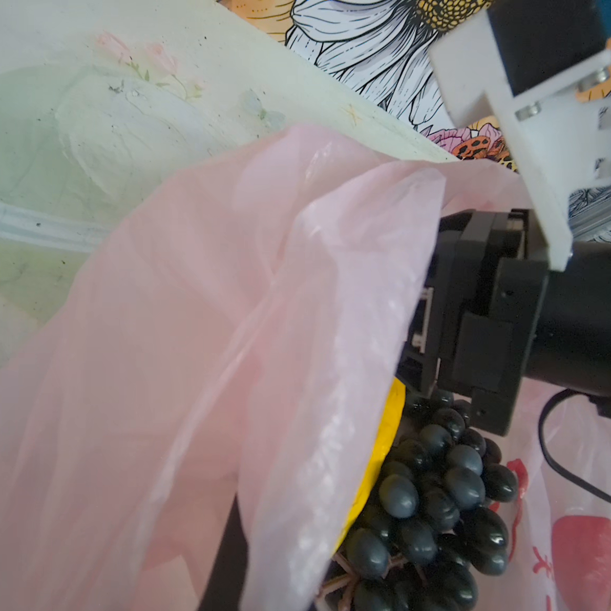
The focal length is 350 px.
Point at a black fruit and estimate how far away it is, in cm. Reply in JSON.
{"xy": [366, 552], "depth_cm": 15.9}
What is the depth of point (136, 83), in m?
0.256
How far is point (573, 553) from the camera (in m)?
0.189
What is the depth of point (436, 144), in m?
0.550
